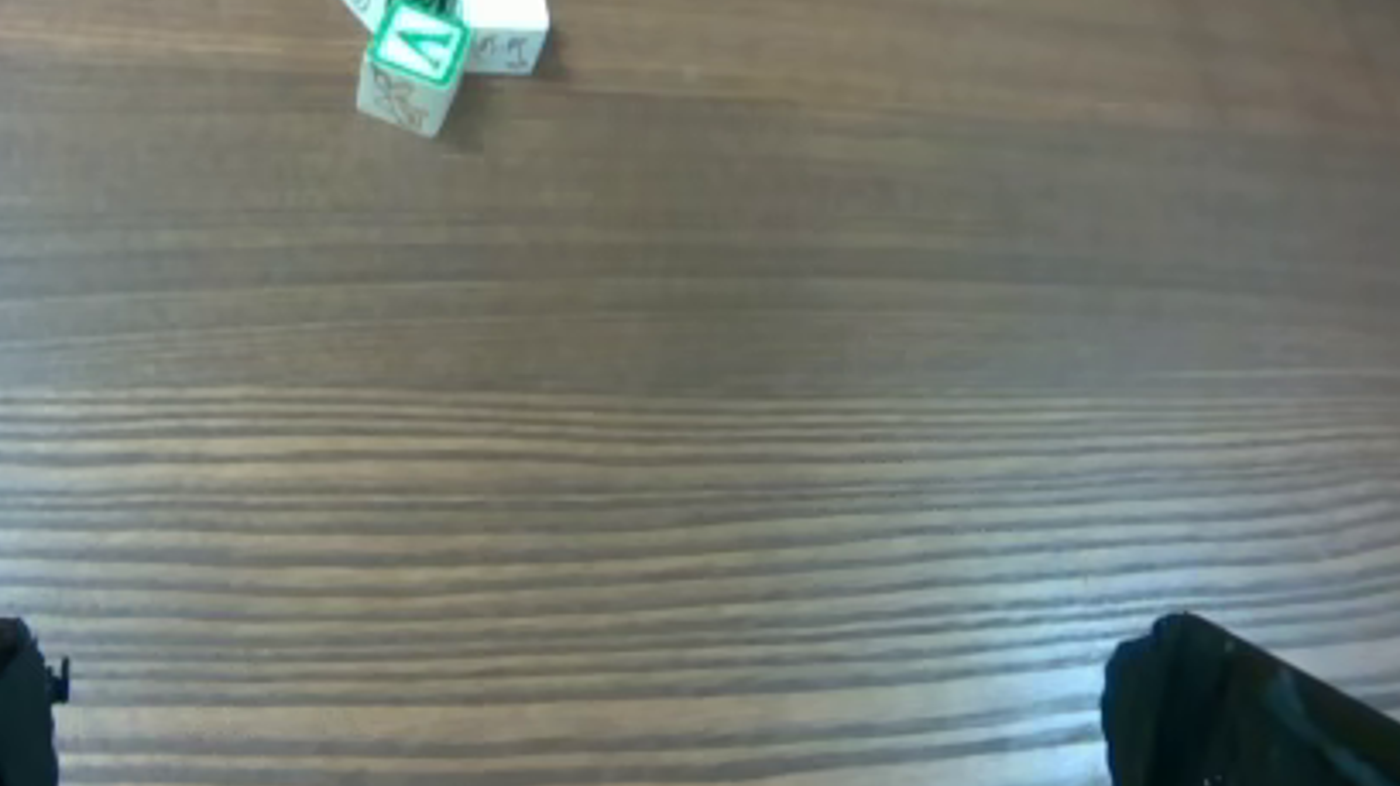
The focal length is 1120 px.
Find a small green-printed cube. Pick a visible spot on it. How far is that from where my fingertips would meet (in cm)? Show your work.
Where the fingertips would meet: pixel (584, 678), depth ≈ 9.5 cm
Small green-printed cube: pixel (423, 42), depth ≈ 37.2 cm
Forward = object depth − fingertip depth = 37.2 − 9.5 = 27.7 cm
Right of the fingertips ≈ -5.6 cm
Down from the fingertips ≈ -11.4 cm
Straight-line distance = √(forward² + right² + down²) = √(27.7² + (-5.6)² + (-11.4)²) = 30.5 cm
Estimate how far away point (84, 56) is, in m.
0.37
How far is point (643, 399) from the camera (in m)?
0.37
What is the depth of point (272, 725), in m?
0.30
